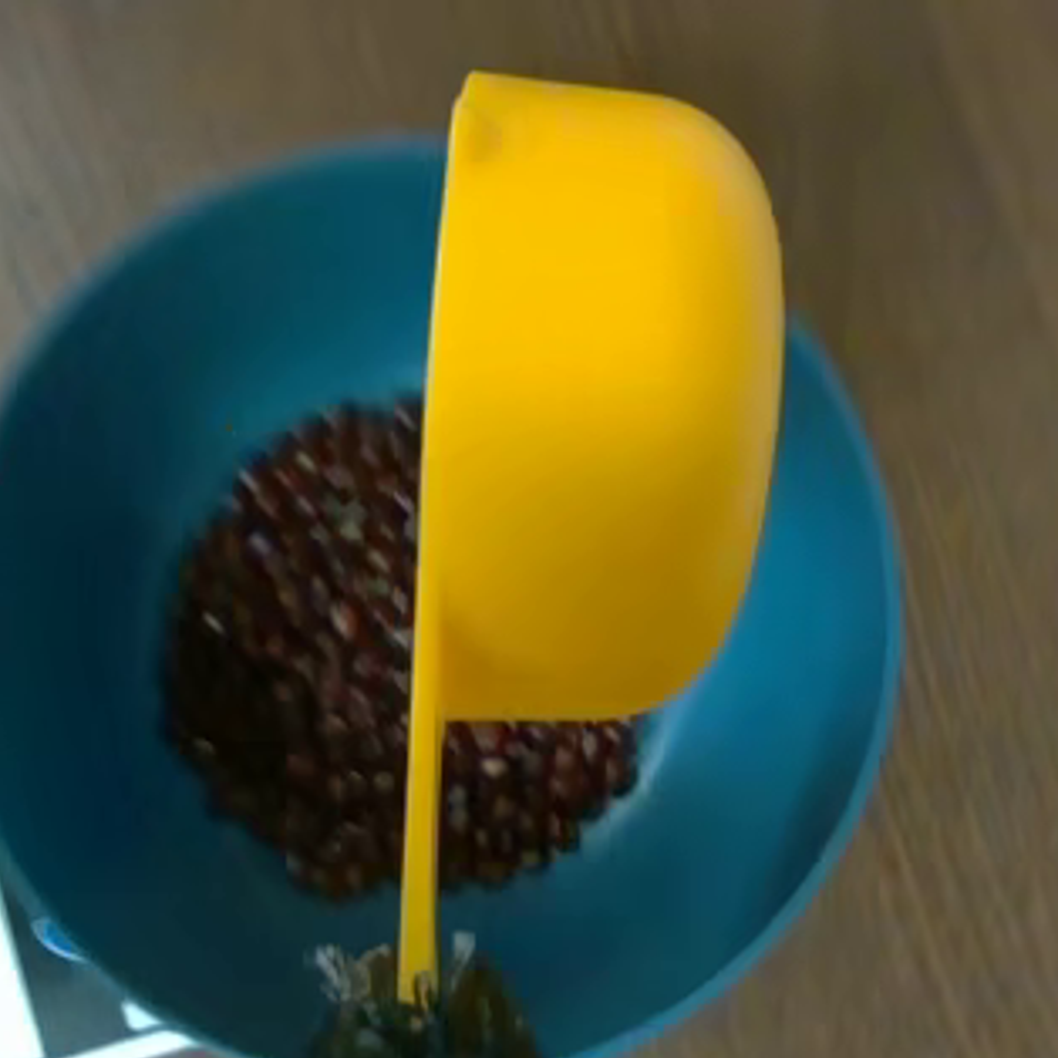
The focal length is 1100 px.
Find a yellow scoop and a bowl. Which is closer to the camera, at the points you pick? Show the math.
Yellow scoop: pixel (608, 298), depth ≈ 9.3 cm
Bowl: pixel (251, 318), depth ≈ 23.3 cm
Comparison: 9.3 < 23.3
Closer: yellow scoop
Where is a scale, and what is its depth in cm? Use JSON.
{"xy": [38, 1029], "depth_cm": 26.3}
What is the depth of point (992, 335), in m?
0.31
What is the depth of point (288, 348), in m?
0.25
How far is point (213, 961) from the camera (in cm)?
20.5
